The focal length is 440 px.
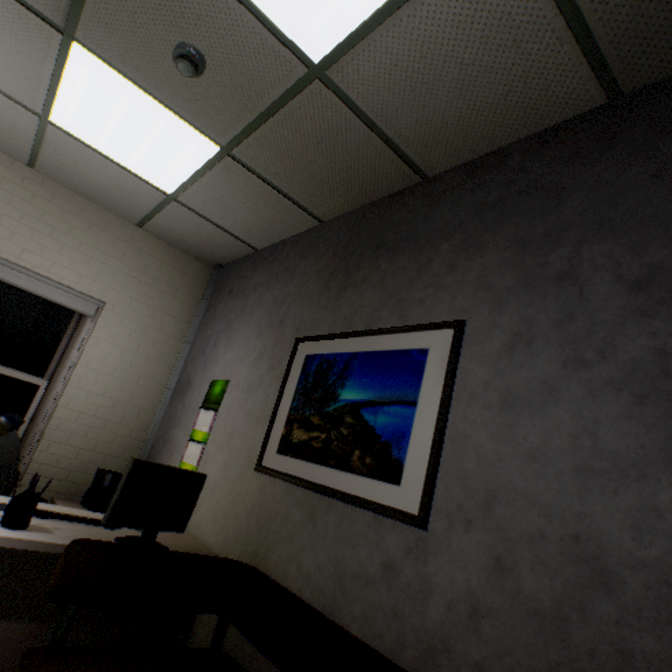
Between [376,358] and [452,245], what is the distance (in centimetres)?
70

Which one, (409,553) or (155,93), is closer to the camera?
(409,553)

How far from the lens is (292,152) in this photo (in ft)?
8.96

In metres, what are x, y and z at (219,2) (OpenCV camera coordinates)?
(-0.53, -1.50, 1.92)

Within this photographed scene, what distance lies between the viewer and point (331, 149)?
2622 millimetres

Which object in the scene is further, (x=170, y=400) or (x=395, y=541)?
(x=170, y=400)

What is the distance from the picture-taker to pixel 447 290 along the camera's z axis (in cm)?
216

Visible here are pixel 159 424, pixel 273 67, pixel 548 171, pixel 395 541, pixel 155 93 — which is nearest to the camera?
pixel 395 541

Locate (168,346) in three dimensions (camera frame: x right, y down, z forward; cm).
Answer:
(-177, 11, 454)

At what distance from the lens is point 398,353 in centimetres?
222

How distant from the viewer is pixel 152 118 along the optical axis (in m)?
2.76

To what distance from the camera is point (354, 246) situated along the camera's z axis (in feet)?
9.64

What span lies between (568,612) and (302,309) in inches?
88.5

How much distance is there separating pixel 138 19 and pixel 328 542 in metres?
2.71

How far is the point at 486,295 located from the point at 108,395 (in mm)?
3667

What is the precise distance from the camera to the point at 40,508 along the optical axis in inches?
95.9

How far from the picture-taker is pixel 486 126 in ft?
7.19

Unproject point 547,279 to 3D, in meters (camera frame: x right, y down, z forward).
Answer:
(0.85, -0.23, 1.79)

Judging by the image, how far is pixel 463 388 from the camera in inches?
73.5

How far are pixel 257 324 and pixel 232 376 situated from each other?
1.51 ft

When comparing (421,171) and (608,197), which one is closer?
(608,197)

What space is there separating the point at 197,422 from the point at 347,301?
68.5 inches

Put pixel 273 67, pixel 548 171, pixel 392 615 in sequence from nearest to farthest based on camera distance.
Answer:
pixel 392 615 → pixel 548 171 → pixel 273 67
